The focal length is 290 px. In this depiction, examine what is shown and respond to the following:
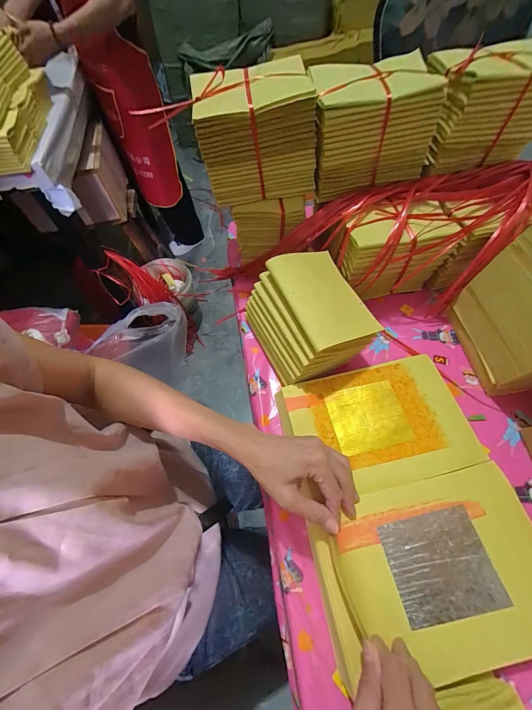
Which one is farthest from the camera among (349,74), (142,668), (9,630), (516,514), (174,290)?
(174,290)

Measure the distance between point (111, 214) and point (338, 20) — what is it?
1661mm

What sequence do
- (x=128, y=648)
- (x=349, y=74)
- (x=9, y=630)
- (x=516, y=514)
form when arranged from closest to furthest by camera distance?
(x=9, y=630), (x=128, y=648), (x=516, y=514), (x=349, y=74)

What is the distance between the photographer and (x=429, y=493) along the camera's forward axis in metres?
0.340

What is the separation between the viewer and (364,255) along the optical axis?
432 millimetres

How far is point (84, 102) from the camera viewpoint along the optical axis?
111.3 cm

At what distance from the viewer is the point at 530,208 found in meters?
0.425

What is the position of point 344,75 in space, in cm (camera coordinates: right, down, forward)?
(10.3, -36.7, 37.9)

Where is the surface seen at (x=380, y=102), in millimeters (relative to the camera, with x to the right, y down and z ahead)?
(146, -319, 366)

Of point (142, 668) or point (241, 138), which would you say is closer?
point (142, 668)

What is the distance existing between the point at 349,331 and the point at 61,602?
1.188 feet

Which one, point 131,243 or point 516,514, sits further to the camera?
point 131,243

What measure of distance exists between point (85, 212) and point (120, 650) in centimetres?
123.1

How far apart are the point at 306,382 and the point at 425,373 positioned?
0.174m

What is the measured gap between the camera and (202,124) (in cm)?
37.9

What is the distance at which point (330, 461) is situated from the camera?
0.305m

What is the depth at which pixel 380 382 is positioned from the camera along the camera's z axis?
421 millimetres

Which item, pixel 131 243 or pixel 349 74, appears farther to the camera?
pixel 131 243

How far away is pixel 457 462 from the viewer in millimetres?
360

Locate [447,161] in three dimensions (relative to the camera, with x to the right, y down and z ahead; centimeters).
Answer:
(27.7, -29.5, 44.0)

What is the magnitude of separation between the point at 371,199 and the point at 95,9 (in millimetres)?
1043

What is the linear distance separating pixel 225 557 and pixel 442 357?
1.616 ft

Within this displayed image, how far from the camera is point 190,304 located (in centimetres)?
131.7
